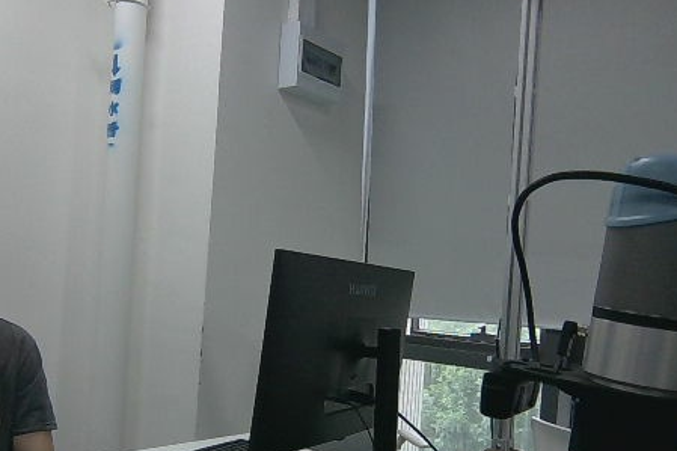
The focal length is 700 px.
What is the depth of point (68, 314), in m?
2.570
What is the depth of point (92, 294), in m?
2.625
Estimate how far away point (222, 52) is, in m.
2.400
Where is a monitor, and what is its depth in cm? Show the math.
Pixel: (336, 319)
Edges: (323, 443), (347, 261)
Apparent span = sqrt((347 - 323)^2 + (443 - 261)^2) = 184 px
True span: about 31.5 cm
Distance = focal length * true span / apparent span = 700 * 31.5 / 184 = 119.8 cm
